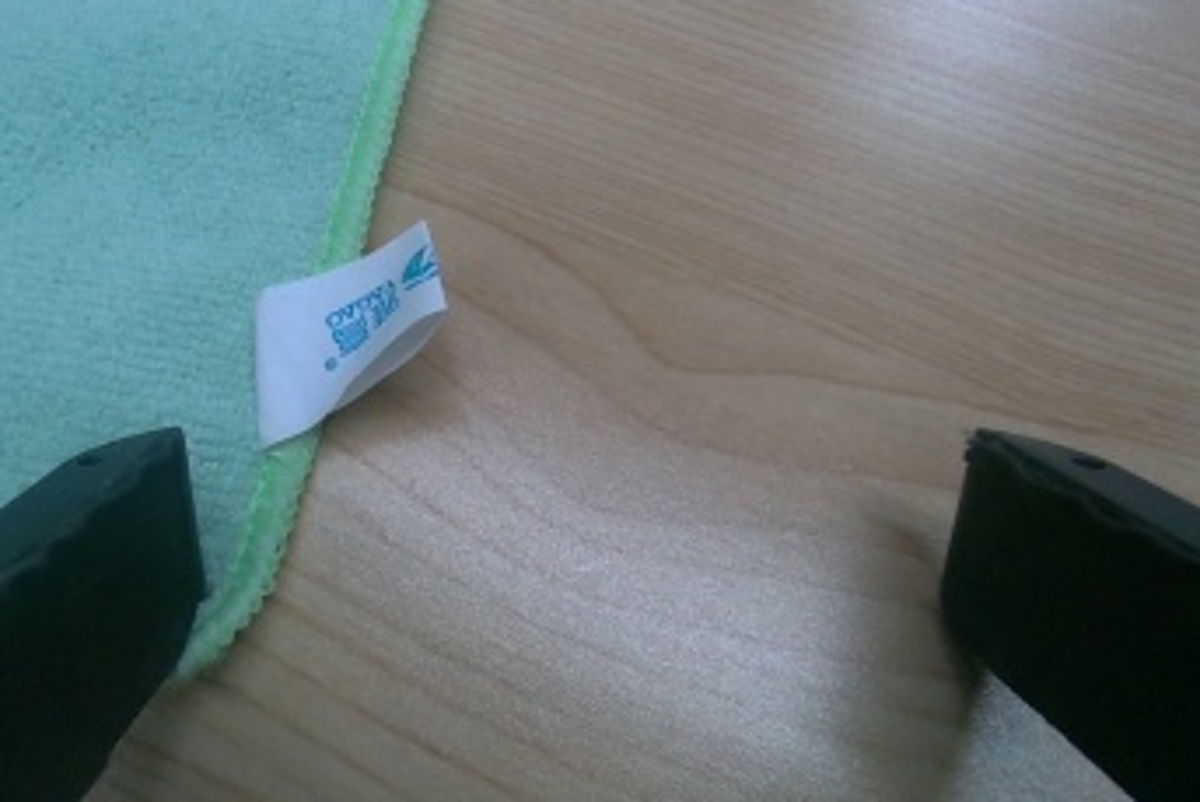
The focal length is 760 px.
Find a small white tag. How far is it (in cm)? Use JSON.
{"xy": [348, 320], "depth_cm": 10.6}
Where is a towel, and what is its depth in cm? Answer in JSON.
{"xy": [64, 162], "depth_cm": 12.9}
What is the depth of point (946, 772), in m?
0.09
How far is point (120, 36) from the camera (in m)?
0.14
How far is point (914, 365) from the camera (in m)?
0.11
